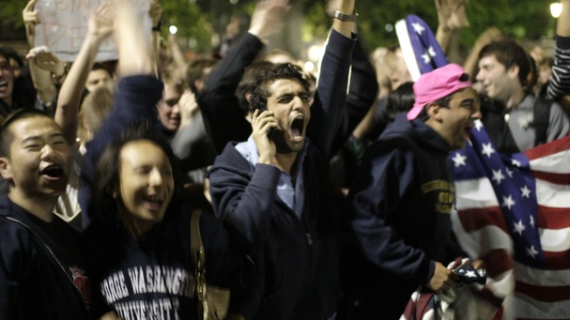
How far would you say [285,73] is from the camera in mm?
4239

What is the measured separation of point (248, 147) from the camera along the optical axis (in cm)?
411

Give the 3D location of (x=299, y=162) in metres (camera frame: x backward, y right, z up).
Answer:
(-4.25, 0.07, -0.01)

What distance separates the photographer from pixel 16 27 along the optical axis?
16.8m

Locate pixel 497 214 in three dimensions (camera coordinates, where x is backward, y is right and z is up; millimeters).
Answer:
(-5289, 1349, -346)

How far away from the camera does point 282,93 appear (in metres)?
4.15

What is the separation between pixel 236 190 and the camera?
3.88 metres

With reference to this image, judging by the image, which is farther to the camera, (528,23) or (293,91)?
(528,23)

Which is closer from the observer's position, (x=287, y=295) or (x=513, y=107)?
(x=287, y=295)

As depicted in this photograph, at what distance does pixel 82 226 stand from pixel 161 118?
7.52 feet

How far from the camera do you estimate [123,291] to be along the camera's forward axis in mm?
3282

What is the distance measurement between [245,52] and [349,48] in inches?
28.5

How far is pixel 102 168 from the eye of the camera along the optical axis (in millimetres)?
3388

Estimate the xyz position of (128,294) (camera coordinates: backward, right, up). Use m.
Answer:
(-3.28, -0.61, -0.53)

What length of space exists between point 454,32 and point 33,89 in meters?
3.44

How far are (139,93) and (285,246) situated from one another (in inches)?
39.9

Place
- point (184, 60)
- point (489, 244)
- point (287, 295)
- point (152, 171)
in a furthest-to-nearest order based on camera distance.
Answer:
point (184, 60) → point (489, 244) → point (287, 295) → point (152, 171)

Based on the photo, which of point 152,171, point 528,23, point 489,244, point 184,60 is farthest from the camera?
point 528,23

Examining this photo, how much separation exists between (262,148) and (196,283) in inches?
29.5

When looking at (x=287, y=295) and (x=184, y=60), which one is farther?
(x=184, y=60)

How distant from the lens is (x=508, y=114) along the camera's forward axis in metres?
6.30

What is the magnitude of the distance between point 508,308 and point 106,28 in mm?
2987

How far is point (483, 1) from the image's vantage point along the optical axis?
2708cm
